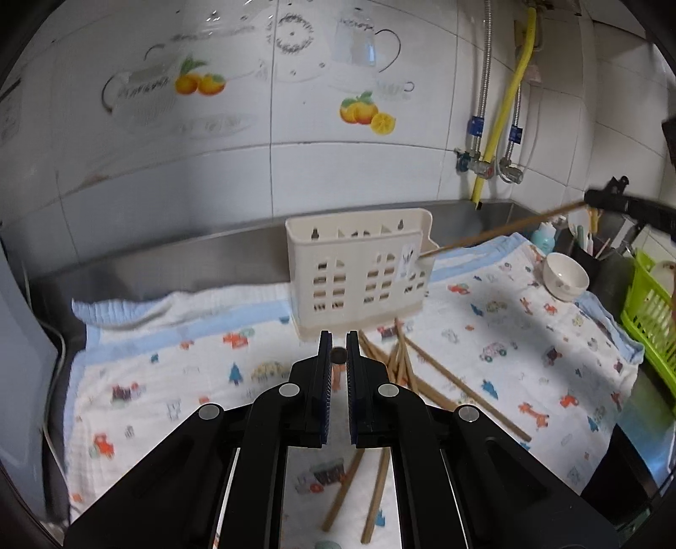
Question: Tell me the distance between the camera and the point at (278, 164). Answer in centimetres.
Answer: The depth is 33.1 centimeters.

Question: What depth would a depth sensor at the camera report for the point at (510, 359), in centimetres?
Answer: It's 30.5 centimeters away.

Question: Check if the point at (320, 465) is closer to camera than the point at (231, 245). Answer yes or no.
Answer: yes

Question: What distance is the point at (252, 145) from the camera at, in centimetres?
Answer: Around 29.9 centimeters.

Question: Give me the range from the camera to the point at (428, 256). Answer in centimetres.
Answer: I'd say 32.2 centimeters.

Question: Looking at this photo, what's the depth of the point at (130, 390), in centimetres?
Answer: The point at (130, 390) sits about 22.1 centimeters away.

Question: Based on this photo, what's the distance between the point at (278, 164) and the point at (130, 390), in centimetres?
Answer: Roughly 36.1 centimeters in a straight line.

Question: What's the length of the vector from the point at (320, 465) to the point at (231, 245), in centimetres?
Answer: My estimate is 29.0 centimeters.

